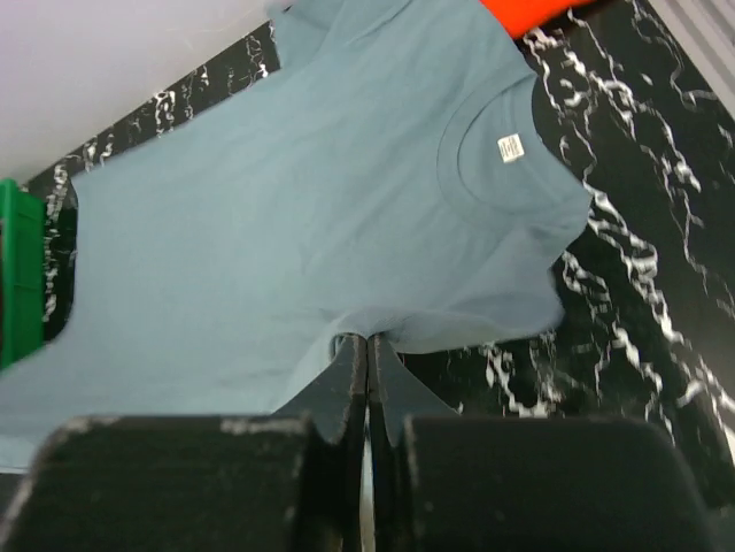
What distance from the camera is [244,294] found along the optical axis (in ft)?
1.726

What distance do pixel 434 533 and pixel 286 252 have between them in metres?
0.499

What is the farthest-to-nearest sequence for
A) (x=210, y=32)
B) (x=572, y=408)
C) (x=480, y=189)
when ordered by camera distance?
(x=210, y=32), (x=480, y=189), (x=572, y=408)

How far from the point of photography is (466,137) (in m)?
0.456

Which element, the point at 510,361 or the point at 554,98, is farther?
the point at 554,98

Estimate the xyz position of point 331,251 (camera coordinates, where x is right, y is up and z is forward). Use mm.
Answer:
(-45, 32, 493)

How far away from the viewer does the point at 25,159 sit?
744mm

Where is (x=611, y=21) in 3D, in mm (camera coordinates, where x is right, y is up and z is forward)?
(235, 255, 437)

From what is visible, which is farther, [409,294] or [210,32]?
[210,32]

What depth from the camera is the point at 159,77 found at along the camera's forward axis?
676 mm

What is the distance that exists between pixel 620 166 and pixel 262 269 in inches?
15.08

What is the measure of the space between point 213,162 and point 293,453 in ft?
2.044

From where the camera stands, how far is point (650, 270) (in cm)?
37.2

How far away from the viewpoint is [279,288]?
0.508 meters

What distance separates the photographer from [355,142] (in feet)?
1.672

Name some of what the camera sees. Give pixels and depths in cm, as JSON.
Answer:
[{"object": "collar", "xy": [450, 173], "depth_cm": 45.3}]

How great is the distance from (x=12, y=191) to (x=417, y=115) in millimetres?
644

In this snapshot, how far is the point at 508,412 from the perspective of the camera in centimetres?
39.1
